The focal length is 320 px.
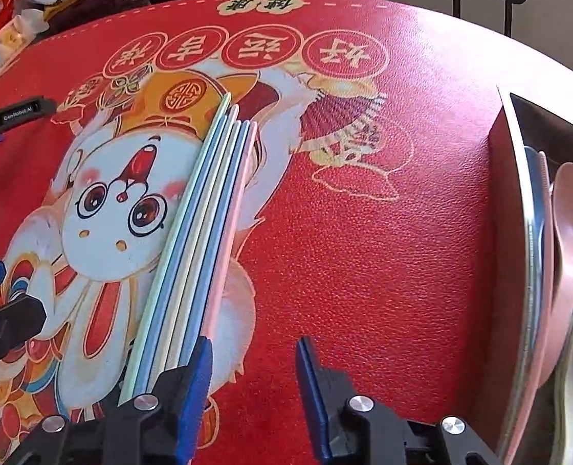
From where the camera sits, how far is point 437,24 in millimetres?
257

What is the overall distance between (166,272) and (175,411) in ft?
0.32

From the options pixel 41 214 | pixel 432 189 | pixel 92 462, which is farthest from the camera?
pixel 41 214

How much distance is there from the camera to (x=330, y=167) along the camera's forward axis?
18.2cm

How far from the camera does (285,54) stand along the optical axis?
239mm

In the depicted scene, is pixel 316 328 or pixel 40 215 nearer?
pixel 316 328

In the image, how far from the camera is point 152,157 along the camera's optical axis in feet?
0.66

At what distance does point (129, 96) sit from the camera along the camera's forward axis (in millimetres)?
240

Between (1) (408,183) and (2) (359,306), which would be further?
(1) (408,183)

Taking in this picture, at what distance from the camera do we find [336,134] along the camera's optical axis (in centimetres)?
19.3

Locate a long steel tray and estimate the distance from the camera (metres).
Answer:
[510, 189], 0.139 metres

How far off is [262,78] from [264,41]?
62mm

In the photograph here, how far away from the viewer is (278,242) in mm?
165

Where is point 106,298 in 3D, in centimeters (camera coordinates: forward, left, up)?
(16.0, 10.5, -3.7)

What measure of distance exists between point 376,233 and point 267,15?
266 millimetres

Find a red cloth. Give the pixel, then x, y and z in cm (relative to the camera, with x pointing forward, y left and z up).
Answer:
(382, 250), at (15.8, -5.0, -0.9)

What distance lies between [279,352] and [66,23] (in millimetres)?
780

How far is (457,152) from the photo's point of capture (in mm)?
181

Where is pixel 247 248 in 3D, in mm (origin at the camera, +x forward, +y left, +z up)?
(165, 20, -8)
